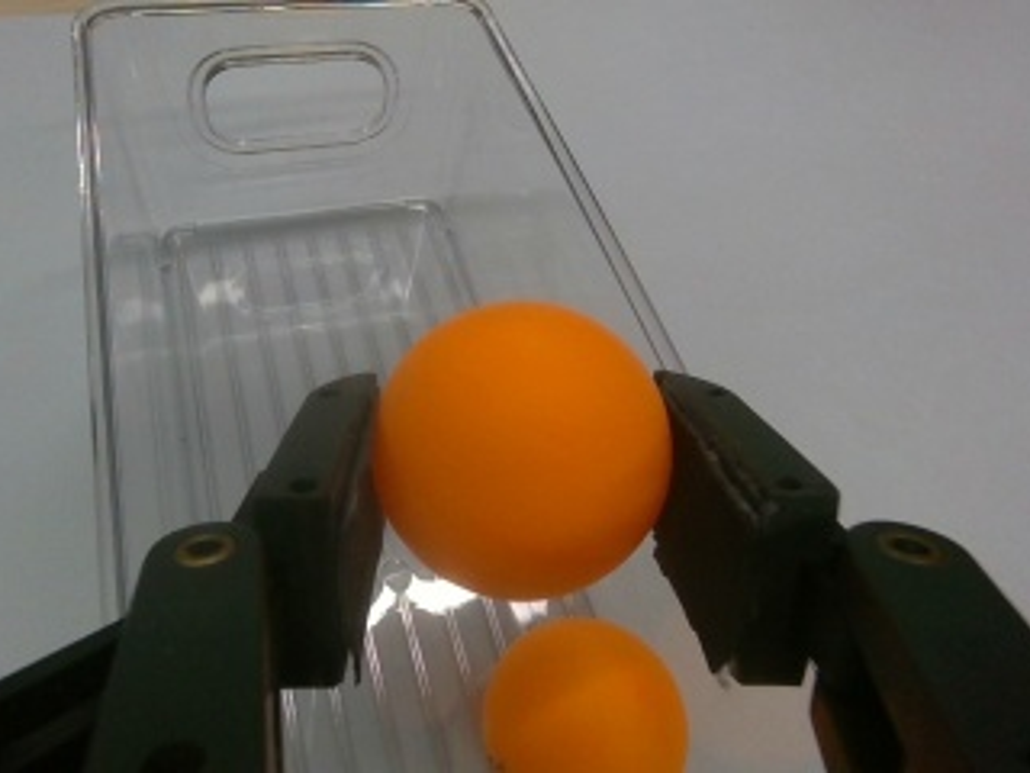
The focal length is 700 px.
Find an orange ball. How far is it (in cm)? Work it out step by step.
Position in the image: (519, 449)
Edge pixels: (374, 450), (671, 450)
Size in the image = 671 - 374 = 297 px
Real size ≈ 3.6 cm
Depth = focal length × real size / size in the image = 700 × 3.6 / 297 = 8.5 cm
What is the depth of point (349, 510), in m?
0.077
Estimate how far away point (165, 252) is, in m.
0.214
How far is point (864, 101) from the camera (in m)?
0.305
